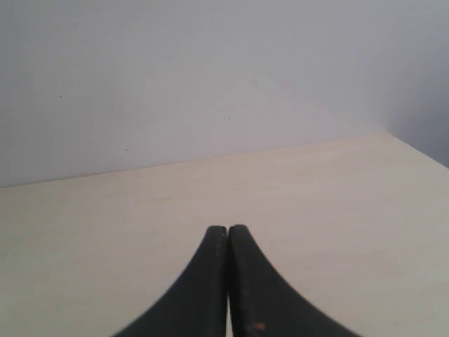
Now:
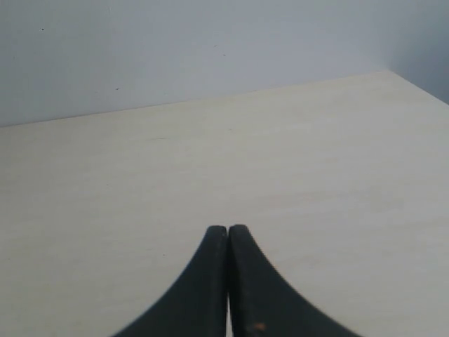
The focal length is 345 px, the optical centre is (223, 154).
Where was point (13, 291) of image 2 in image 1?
out of view
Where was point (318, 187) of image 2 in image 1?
[322, 251]
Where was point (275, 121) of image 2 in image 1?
[277, 182]
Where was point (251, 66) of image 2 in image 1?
[254, 128]
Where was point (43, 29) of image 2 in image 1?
[60, 95]
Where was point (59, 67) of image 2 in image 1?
[73, 129]
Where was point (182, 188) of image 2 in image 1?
[185, 250]
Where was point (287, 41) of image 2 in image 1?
[287, 106]
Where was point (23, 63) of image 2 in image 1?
[39, 125]
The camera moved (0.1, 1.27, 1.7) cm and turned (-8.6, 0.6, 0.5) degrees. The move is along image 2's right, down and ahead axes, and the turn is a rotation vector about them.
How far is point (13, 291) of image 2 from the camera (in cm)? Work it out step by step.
In image 1: out of view, so can't triangulate
Depth: about 33.2 cm
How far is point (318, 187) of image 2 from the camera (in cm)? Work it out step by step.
In image 1: (322, 251)
Lens distortion: small
Without the rotation = (322, 251) rotated by (8.6, -0.6, -0.5) degrees = (316, 196)
Parallax in y = 196 - 187 = 9 px, too small to triangulate
Depth: about 41.4 cm
